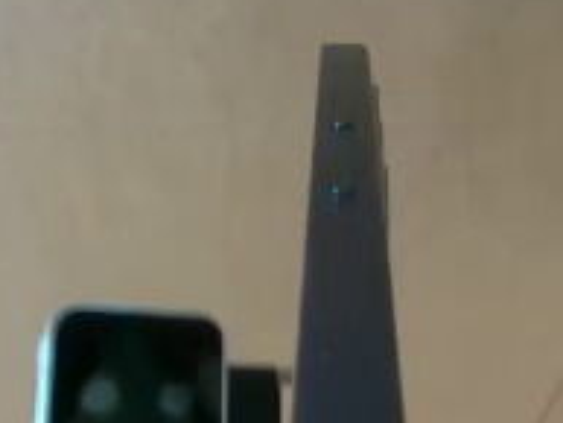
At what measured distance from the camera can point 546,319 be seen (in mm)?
636

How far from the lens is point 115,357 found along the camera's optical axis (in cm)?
22.9

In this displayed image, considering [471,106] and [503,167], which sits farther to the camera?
[503,167]

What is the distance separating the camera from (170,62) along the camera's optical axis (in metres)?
0.45

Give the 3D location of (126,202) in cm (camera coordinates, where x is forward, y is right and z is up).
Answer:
(52.7, -8.2, 0.4)

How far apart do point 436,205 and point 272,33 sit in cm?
15.6

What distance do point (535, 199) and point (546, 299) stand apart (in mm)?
109

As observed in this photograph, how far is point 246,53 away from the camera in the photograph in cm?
44.5

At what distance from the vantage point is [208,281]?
23.09 inches

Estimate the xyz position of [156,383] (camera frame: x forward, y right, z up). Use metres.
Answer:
(0.229, -0.030, -0.042)

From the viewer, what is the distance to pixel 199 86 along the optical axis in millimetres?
459

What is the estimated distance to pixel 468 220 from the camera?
21.52 inches

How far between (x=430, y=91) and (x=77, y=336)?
0.28 metres

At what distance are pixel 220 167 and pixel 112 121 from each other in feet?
0.20

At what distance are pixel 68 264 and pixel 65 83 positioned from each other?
0.15 m

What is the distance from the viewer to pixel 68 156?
497mm

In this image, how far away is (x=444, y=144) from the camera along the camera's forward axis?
1.629 feet

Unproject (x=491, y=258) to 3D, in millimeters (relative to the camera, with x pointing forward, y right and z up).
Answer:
(577, 131, -29)

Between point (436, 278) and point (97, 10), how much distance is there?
0.901ft
